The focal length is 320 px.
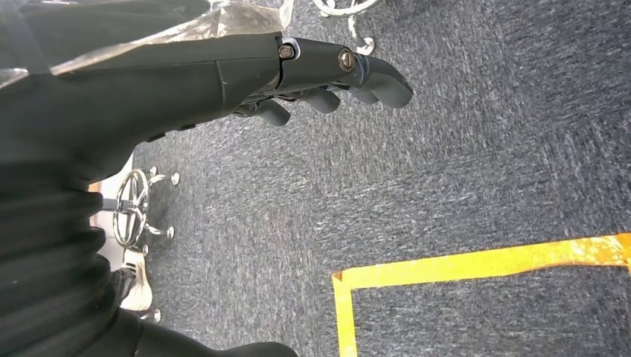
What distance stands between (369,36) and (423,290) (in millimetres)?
601

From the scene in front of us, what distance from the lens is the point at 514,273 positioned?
527 mm

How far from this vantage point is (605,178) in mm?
474

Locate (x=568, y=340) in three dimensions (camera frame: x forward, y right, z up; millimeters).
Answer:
(472, 375, -235)

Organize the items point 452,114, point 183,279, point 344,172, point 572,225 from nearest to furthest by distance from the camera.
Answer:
point 572,225, point 452,114, point 344,172, point 183,279

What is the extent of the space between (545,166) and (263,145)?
71.7 centimetres

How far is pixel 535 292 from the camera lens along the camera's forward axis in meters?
0.505

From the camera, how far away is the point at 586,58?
51.3cm

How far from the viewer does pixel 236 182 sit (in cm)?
105.1

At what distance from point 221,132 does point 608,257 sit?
106.0cm

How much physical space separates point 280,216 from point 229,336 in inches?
15.73

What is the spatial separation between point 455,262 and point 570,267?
167 mm

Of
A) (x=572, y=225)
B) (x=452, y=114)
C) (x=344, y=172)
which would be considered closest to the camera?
(x=572, y=225)

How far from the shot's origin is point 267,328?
0.866m

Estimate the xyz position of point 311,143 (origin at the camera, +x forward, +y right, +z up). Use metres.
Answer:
(0.866, -0.011, 0.102)

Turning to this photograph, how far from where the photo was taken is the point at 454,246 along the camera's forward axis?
1.946 ft

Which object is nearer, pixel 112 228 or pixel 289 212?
pixel 289 212

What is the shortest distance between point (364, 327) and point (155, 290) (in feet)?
3.168

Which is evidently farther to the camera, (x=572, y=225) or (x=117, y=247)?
(x=117, y=247)

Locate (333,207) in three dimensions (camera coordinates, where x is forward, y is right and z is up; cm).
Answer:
(78.9, 4.5, -6.3)

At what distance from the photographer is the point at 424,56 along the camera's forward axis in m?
0.696

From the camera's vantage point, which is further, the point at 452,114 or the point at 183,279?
the point at 183,279

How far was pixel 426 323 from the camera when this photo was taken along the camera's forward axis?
603 mm
